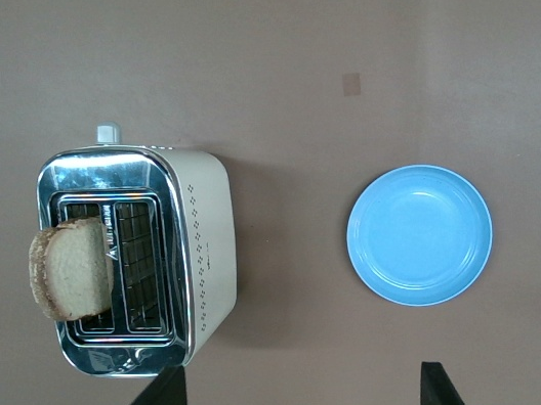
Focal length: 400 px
Q1. Wider than 100 mm? I mean the blue plate.
A: No B: Yes
A1. B: Yes

Q2. How long is the bread slice at column 72, row 274?
A: 159 mm B: 96 mm
A2. B: 96 mm

Q3. Which object lies further away from the lens, the blue plate or the bread slice at column 72, row 274?
A: the blue plate B: the bread slice
A3. A: the blue plate

Q4. what's the real distance the blue plate at column 420, row 223 to the bread slice at column 72, row 274
A: 419 mm B: 91 mm C: 195 mm
A4. A: 419 mm

